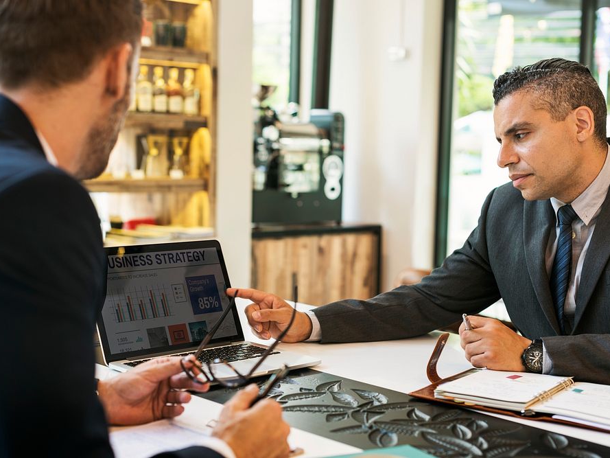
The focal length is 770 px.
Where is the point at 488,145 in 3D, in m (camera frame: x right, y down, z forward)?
(1.24, -0.56, 5.22)

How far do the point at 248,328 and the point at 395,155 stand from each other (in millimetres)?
3478

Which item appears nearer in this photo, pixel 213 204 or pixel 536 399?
pixel 536 399

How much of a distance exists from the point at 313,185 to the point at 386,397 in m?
3.66

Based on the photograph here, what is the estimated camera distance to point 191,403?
141 centimetres

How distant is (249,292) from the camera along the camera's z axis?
1812 millimetres

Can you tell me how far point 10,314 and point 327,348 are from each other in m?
1.17

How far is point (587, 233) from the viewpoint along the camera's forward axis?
1985mm

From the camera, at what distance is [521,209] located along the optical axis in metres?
2.16

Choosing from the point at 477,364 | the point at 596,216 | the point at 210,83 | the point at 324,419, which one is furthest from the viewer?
the point at 210,83

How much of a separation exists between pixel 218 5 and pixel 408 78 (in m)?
1.58

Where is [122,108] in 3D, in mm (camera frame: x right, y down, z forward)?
(-253, -167, 1059)

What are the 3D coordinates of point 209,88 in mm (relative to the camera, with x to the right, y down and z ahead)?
(-538, -793, 4324)

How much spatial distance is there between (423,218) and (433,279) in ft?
10.7

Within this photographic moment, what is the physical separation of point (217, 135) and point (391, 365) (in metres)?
2.84

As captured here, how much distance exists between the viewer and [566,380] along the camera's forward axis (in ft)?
5.07

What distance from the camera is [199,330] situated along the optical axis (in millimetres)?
1708

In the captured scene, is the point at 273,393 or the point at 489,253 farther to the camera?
the point at 489,253

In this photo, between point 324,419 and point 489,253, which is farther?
point 489,253

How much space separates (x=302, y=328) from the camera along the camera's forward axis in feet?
6.27

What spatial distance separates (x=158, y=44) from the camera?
420 cm

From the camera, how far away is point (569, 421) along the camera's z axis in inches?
51.8

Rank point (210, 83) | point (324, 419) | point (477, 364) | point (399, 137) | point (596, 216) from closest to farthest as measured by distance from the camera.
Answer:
point (324, 419) < point (477, 364) < point (596, 216) < point (210, 83) < point (399, 137)
